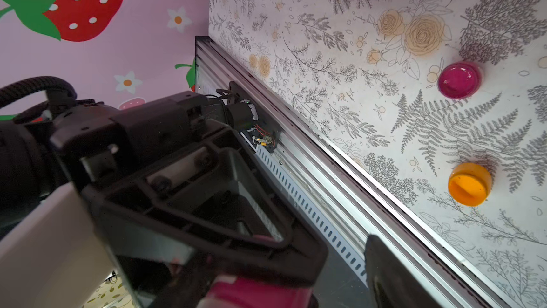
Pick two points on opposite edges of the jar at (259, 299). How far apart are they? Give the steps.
Physical size ≈ 3.7 cm
Opposite edges: (203, 299), (311, 299)
Size in pixels = 311 − 203 = 108 px
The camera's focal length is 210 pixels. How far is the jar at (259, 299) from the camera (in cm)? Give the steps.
Distance from the camera = focal length × physical size ÷ size in pixels = 210 × 3.7 ÷ 108 = 7.2 cm
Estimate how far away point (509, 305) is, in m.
0.235
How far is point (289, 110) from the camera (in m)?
0.430
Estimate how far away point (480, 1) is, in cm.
19.8
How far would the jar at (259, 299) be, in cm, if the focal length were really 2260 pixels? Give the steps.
Distance from the camera = focal length × physical size ÷ size in pixels = 2260 × 3.7 ÷ 108 = 77.4 cm
